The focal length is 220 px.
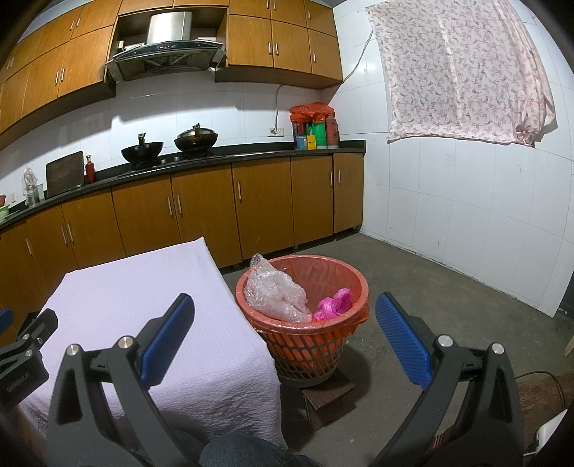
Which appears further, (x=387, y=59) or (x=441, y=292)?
(x=387, y=59)

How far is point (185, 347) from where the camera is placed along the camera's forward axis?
0.280m

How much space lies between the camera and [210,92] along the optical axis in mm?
1478

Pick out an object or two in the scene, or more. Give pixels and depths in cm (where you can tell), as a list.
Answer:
- crumpled clear wrap [276, 294]
- small block [328, 391]: 44.3 cm
- bin [305, 345]: 36.1 cm
- pink bag [333, 304]: 48.4 cm

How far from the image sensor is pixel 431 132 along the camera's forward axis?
45.61 inches

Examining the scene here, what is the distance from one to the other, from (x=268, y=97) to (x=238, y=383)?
2.070 meters

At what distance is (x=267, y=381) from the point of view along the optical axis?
26.0 centimetres

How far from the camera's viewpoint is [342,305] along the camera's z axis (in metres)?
0.465

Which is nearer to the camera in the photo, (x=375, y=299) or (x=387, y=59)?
(x=375, y=299)

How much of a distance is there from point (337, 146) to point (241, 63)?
1144mm

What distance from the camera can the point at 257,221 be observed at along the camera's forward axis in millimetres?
1434

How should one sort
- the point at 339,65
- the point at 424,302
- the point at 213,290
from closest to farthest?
1. the point at 213,290
2. the point at 424,302
3. the point at 339,65

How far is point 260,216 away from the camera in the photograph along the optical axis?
56.47 inches

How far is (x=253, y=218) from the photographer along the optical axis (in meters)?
1.414

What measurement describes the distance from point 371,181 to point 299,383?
5.437 feet

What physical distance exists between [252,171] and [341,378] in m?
1.193

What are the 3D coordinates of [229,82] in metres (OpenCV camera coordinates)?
(-0.482, -1.300, 1.522)

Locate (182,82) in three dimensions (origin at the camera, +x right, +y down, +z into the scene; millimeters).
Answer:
(-843, -1234, 1333)
